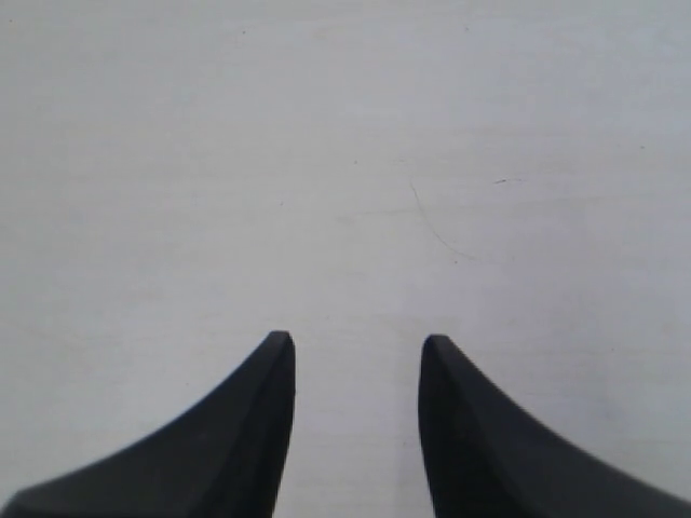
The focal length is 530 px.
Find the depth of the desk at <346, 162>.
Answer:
Around 11.0 in.
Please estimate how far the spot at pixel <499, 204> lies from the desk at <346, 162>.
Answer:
Around 3.2 in.
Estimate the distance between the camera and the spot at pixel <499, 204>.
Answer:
Around 10.7 in.
